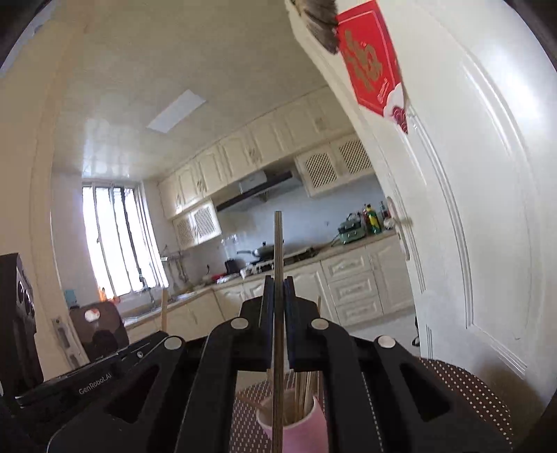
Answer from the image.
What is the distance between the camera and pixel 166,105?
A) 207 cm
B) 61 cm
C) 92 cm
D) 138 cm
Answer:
D
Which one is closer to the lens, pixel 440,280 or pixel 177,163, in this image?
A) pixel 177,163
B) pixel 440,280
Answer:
B
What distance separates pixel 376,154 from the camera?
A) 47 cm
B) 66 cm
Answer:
B
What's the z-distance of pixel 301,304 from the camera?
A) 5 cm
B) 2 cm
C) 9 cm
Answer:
C
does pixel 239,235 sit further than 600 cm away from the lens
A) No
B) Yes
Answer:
A
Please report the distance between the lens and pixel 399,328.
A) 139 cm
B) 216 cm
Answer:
A
